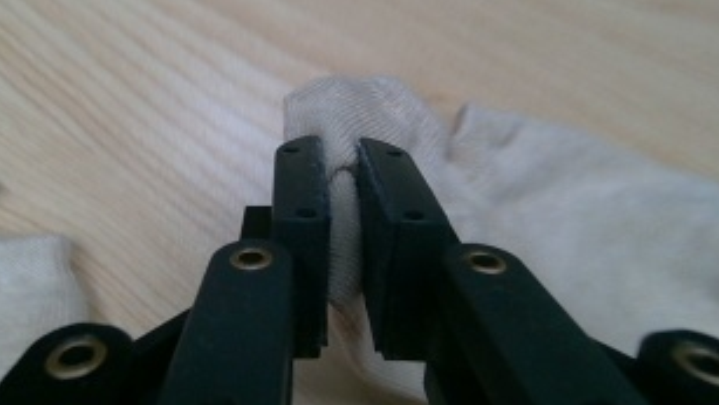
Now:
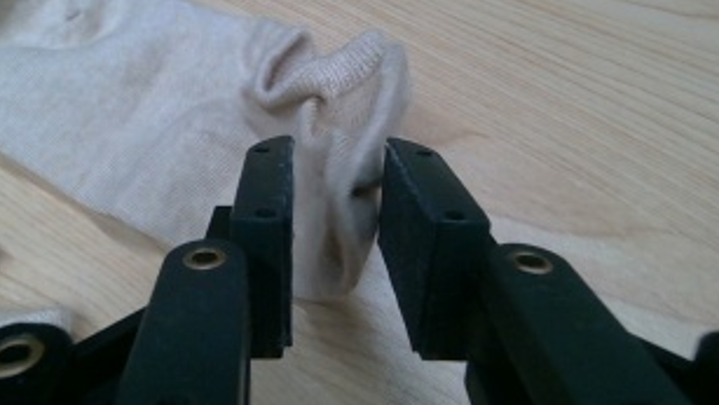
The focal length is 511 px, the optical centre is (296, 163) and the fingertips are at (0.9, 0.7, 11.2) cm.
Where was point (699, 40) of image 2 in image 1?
[650, 26]
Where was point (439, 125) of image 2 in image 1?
[418, 87]
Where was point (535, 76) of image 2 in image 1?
[504, 50]
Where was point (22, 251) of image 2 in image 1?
[18, 186]
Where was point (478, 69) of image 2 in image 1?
[455, 40]
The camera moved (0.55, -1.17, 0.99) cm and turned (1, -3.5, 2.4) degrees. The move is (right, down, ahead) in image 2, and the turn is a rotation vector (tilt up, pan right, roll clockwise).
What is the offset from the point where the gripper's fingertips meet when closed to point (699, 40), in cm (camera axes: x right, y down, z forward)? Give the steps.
In image 1: (650, 26)
Lens distortion: small
Corrected for the turn = (650, 26) rotated by (-1, 3.5, -2.4) degrees = (690, 14)
Parallax in y = 14 - 40 = -26 px
Pixels from centre = 14 - 163 = -149 px
Depth = (focal length × move down - pixels from centre × move ahead) / parallax = (511 × (-1.17) - (-149) × 0.99) / (-26) = (-597.87 - (-147.51)) / (-26) = -450.36 / (-26) = 17.3 cm
Right of the camera ≈ 13.8 cm
Down from the camera ≈ -4.2 cm
From the fingertips = (right, down, depth) - fingertips = (13.8, -4.2, 17.3) - (0.9, 0.7, 11.2) = (12.9, -4.9, 6.1) cm
Between the fingers? no
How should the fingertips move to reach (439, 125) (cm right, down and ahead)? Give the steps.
In image 1: (418, 87)
Lens distortion: small
Corrected for the turn = (418, 87) rotated by (-1, 3.5, -2.4) degrees = (448, 89)
Parallax in y = 89 - 125 = -36 px
Pixels from centre = 89 - 163 = -74 px
Depth = (focal length × move down - pixels from centre × move ahead) / parallax = (511 × (-1.17) - (-74) × 0.99) / (-36) = (-597.87 - (-73.26)) / (-36) = -524.61 / (-36) = 14.6 cm
Right of the camera = (x - centre x) × depth / focal length = (439 - 296) × 14.6 / 511 = 4.1 cm
Down from the camera = (y - centre y) × depth / focal length = (125 - 163) × 14.6 / 511 = -1.1 cm
From the fingertips = (right, down, depth) - fingertips = (4.1, -1.1, 14.6) - (0.9, 0.7, 11.2) = (3.2, -1.8, 3.4) cm
Between the fingers? no
